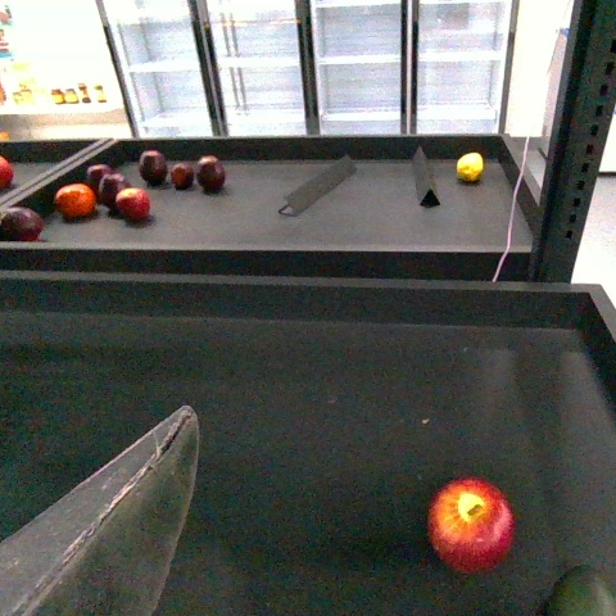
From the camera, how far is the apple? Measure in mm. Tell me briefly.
The distance between the lens and the apple is 457 mm.
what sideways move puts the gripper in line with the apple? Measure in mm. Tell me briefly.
Measured left/right from the fingertips, the apple sits 86 mm right.
